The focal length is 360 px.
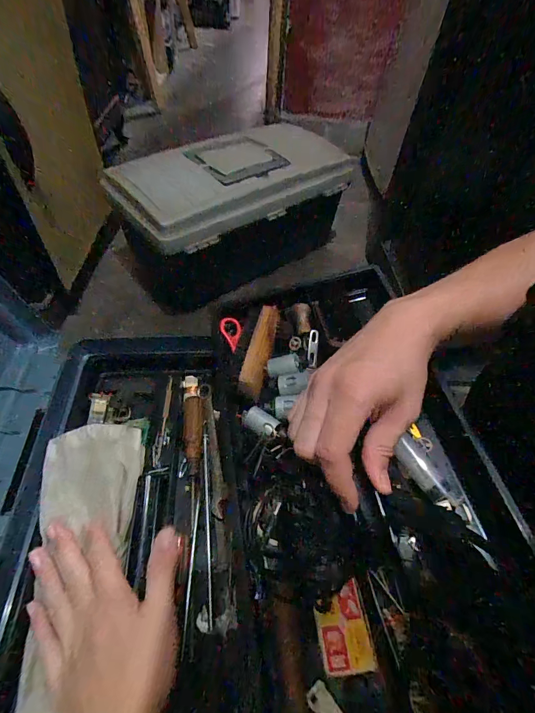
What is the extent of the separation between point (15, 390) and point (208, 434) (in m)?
0.22

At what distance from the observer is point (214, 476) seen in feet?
1.32

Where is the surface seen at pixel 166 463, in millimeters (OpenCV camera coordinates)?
(-118, 126, 419)

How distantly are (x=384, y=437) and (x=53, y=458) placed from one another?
0.33 metres

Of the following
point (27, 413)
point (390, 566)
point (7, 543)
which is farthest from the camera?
point (27, 413)

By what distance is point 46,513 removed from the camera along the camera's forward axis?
34.8 cm

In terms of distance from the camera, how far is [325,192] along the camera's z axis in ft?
2.33

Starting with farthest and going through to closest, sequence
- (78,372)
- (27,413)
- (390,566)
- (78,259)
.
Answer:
(78,259)
(78,372)
(27,413)
(390,566)

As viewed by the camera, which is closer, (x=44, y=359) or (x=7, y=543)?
(x=7, y=543)

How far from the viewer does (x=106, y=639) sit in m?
0.27

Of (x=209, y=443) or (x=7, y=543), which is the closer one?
(x=7, y=543)

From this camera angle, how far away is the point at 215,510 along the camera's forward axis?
0.39 metres

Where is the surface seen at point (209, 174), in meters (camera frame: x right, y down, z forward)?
(-0.102, -0.322, 0.632)

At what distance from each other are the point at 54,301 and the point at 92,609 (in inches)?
20.12

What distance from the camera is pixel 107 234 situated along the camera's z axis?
0.60 metres

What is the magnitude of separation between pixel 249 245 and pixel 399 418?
0.51m

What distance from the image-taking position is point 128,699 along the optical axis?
23.3cm

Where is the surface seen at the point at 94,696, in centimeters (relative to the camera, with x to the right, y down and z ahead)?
(-11.5, 22.7, 23.8)

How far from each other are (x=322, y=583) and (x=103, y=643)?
0.555 ft

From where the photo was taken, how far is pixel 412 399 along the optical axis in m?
0.26

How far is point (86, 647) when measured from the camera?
266 millimetres

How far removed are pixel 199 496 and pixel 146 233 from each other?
450 millimetres

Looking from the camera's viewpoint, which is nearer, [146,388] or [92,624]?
[92,624]
